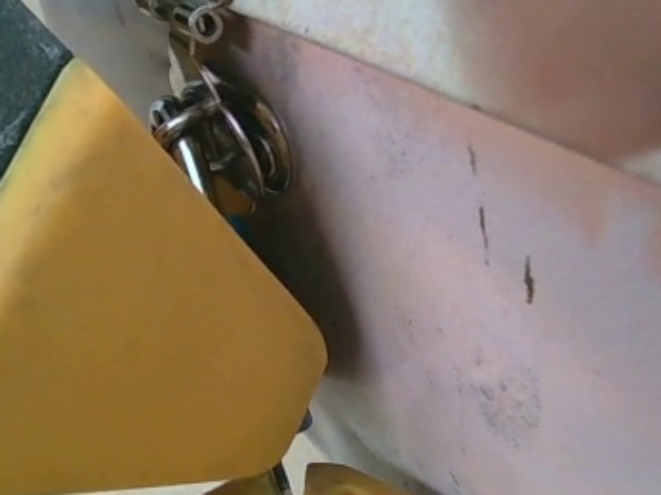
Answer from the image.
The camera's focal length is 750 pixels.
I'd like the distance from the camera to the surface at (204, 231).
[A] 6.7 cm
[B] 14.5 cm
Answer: A
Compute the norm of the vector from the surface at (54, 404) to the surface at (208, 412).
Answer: 1.6 cm
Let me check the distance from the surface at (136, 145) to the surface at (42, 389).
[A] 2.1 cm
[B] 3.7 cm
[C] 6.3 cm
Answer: A
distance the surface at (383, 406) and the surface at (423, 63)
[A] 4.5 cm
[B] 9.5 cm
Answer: A
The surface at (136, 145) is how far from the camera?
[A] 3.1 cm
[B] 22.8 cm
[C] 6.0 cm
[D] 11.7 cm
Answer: C
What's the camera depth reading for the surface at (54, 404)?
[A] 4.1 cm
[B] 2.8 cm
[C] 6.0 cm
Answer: C
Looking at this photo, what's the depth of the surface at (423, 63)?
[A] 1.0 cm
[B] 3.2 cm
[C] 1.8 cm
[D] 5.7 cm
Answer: D
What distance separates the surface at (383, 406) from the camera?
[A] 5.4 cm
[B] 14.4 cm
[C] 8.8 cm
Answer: C
